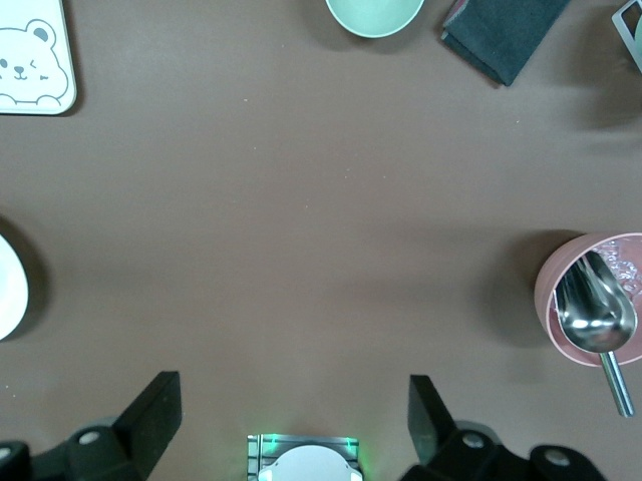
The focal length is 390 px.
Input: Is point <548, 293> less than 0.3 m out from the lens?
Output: no
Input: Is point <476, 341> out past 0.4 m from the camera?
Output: yes
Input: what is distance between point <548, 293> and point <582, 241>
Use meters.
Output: It comes to 0.088 m.
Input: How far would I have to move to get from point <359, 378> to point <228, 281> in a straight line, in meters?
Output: approx 0.267 m
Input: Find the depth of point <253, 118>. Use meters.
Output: Approximately 0.516 m.
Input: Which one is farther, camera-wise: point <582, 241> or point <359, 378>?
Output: That's point <359, 378>.
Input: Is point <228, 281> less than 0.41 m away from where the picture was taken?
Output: no
